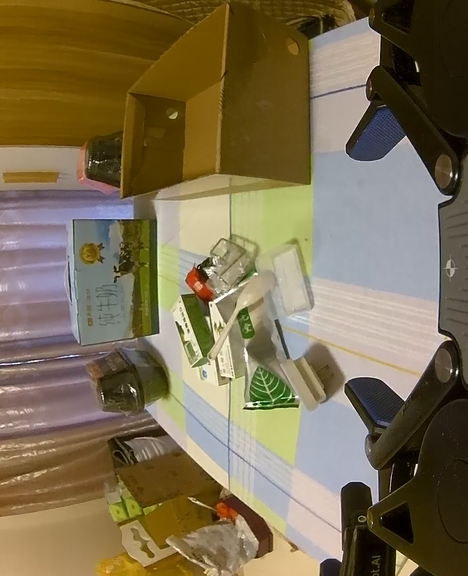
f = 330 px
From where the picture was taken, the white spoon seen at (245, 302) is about 447 millimetres away.
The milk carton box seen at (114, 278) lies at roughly 707 millimetres from the camera.
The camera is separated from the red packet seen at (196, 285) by 571 millimetres.
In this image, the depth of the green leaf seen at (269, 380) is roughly 432 millimetres.
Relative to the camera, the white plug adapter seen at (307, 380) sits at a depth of 356 millimetres.
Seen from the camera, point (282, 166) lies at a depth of 346 millimetres.
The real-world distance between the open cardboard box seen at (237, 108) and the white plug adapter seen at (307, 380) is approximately 301 millimetres.
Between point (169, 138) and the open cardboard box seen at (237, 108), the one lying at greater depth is point (169, 138).
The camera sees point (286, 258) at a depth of 423 millimetres.
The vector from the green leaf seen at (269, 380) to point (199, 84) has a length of 506 millimetres.
